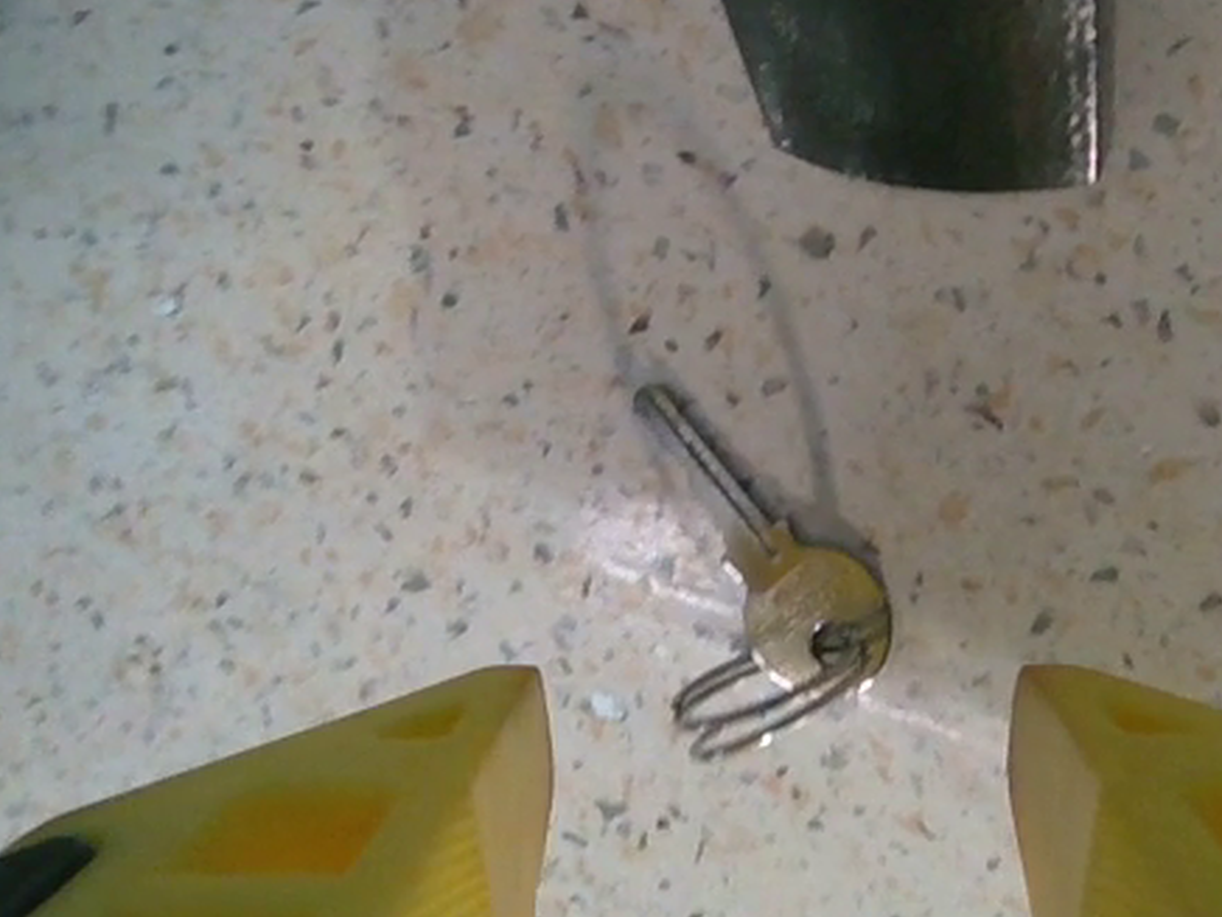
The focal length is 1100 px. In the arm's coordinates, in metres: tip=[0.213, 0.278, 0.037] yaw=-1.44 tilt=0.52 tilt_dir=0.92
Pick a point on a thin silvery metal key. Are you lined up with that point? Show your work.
Thin silvery metal key: at (802, 615)
Going straight down, the gripper lands at: (873, 616)
Gap right in the image ~ -0.008 m
Gap up in the image ~ -0.001 m
Image right, in the arm's axes = (cos(yaw), sin(yaw)) = (cos(-1.44), sin(-1.44)) = (0.130, -0.991)
Image up, in the arm's axes = (-sin(yaw), cos(yaw)) = (0.991, 0.130)
Move = gap right * image right + gap up * image up = -0.008 * (0.130, -0.991) + (-0.001) * (0.991, 0.130) = (-0.002, 0.008) m
Target = tip + move = (0.213, 0.278) + (-0.002, 0.008) = (0.211, 0.286) m
Distance to move = sqrt((-0.002)**2 + 0.008**2) = 0.008 m
Lined up (within 0.02 m)? 0.008 < 0.02, so yes
